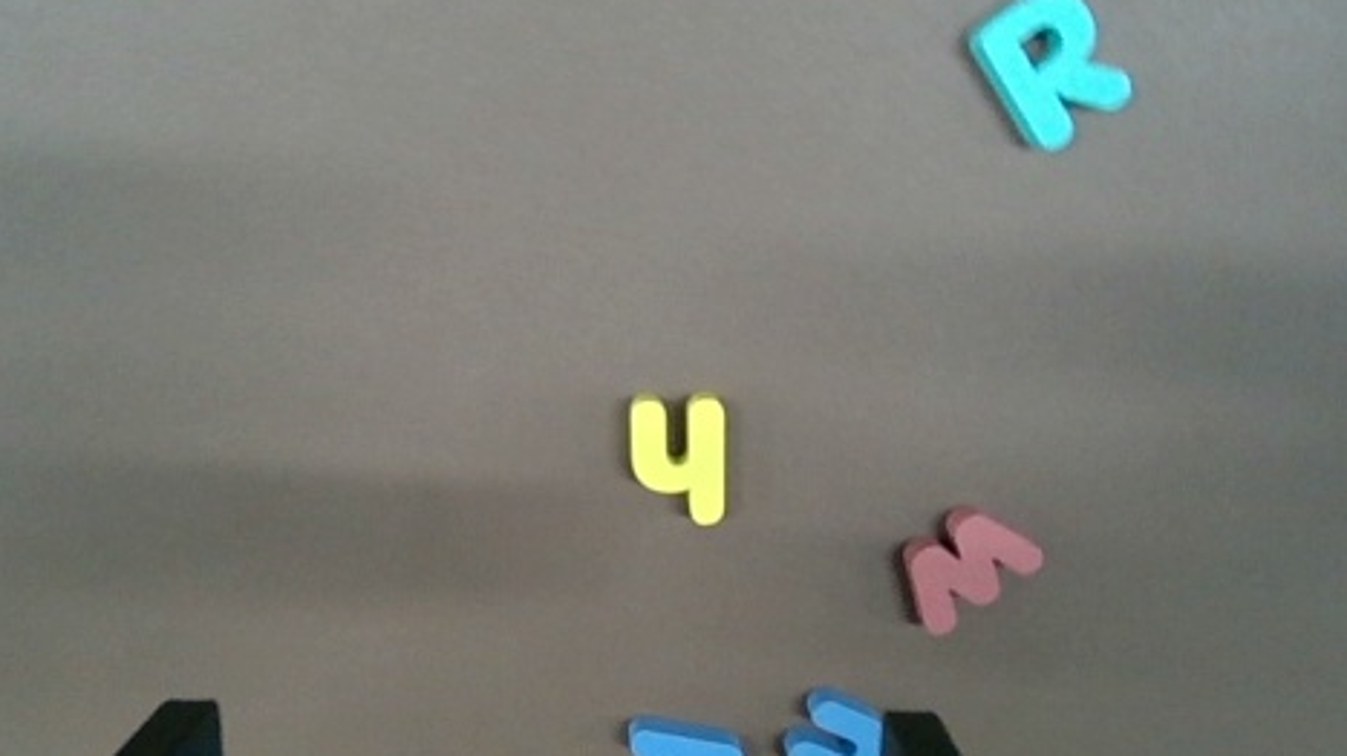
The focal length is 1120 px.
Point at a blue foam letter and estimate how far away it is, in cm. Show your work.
Position in the image: (1034, 85)
Edges: (1012, 3), (1075, 103)
Size in pixels = √((1075 - 1012)² + (103 - 3)²) = 118 px
True size ≈ 2.8 cm
Distance = focal length · true size / size in pixels = 1120 · 2.8 / 118 = 26.6 cm
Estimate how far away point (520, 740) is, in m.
0.308
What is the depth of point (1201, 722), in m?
0.314
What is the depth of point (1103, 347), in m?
0.286
